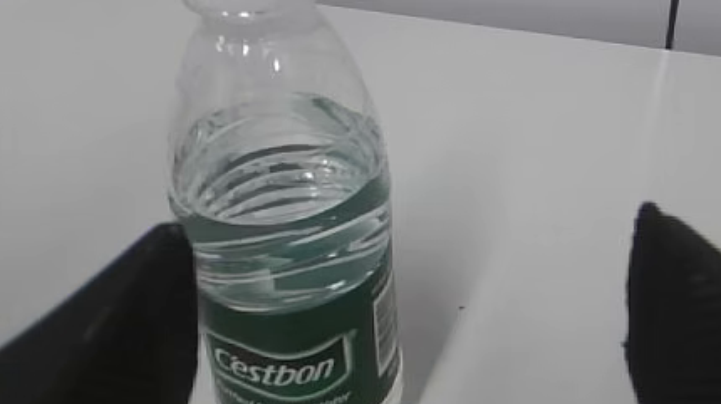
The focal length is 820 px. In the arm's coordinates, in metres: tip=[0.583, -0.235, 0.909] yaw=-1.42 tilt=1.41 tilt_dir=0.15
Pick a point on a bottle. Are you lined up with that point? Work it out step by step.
Bottle: pixel (285, 272)
Spot straight below the gripper: below the image
Offset right in the image: about -0.032 m
Offset up in the image: about 0.063 m
Image right, in the arm's axes = (cos(yaw), sin(yaw)) = (cos(-1.42), sin(-1.42)) = (0.150, -0.989)
Image up, in the arm's axes = (-sin(yaw), cos(yaw)) = (0.989, 0.150)
Move = offset right * image right + offset up * image up = -0.032 * (0.150, -0.989) + 0.063 * (0.989, 0.150) = (0.058, 0.041) m
Target = tip + move = (0.583, -0.235) + (0.058, 0.041) = (0.641, -0.194) m
Length of the move = sqrt(0.058^2 + 0.041^2) = 0.071 m
Lined up (within 0.02 m)? 0.071 >= 0.02, so no
